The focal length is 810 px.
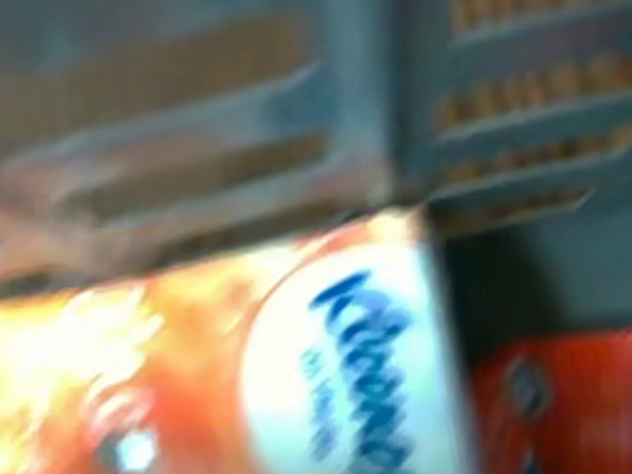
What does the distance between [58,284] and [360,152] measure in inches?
1.83

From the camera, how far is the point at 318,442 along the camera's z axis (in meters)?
0.088

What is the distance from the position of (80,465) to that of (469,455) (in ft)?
0.147

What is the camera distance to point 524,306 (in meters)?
0.135

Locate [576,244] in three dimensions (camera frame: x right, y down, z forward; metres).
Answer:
(0.043, 0.001, 0.136)

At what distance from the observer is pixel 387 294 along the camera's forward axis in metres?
0.096

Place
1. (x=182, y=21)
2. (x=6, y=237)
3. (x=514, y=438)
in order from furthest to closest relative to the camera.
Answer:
1. (x=514, y=438)
2. (x=6, y=237)
3. (x=182, y=21)

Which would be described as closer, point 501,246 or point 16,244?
point 16,244

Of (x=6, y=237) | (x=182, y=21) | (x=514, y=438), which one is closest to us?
(x=182, y=21)

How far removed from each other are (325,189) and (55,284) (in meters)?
0.039

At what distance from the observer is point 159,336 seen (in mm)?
95

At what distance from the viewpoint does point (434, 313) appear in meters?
0.095

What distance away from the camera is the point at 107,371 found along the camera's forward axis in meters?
0.094

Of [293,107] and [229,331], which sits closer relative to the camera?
[293,107]

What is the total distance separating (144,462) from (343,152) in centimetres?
4.2

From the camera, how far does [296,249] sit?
10.0cm

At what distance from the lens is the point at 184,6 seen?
1.91 inches

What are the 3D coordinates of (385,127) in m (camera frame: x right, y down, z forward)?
(0.006, -0.010, 0.075)

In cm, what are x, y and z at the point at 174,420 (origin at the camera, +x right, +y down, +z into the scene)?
(-1.6, 2.1, 9.1)

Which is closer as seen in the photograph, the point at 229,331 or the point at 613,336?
the point at 229,331

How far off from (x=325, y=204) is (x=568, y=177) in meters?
0.035

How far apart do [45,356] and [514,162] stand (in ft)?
0.200

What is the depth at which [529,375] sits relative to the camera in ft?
0.423
